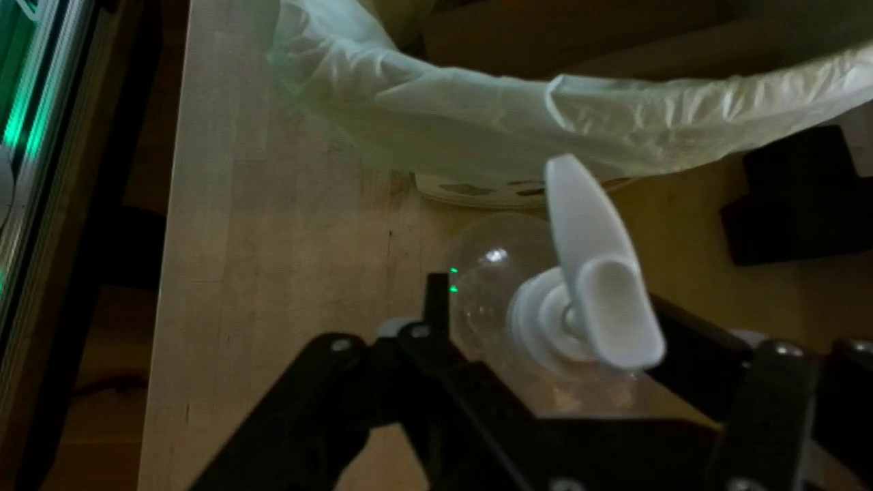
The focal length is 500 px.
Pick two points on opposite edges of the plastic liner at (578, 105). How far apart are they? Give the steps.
Real size ≈ 19.6 cm
Endpoints: (287, 82), (818, 124)
Apparent size = √((818 - 287)² + (124 - 82)²) = 533 px
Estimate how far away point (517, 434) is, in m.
0.081
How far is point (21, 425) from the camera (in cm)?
46.5
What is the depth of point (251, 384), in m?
0.344
